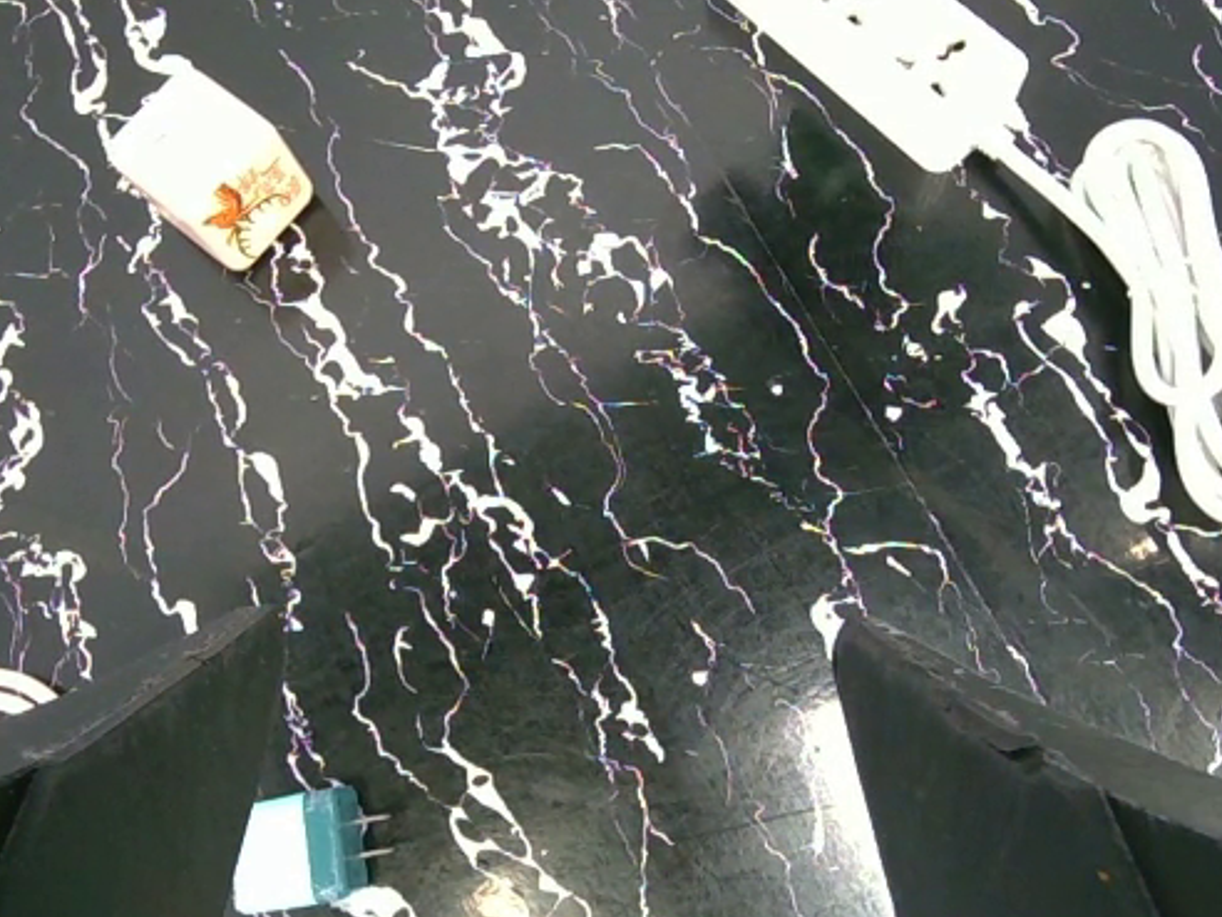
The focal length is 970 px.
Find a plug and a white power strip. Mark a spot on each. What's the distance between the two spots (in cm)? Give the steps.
Plug: pixel (301, 858), depth ≈ 36.3 cm
White power strip: pixel (907, 58), depth ≈ 41.2 cm
Difference in the image plane ≈ 40.7 cm
Depth difference = 41.2 - 36.3 = 4.9 cm
Straight-line distance = √(difference in the image plane² + depth difference²) = √(40.7² + 4.9²) = 41.0 cm
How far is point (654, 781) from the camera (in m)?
0.380
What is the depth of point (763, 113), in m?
0.445
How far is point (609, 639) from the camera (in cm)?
39.5
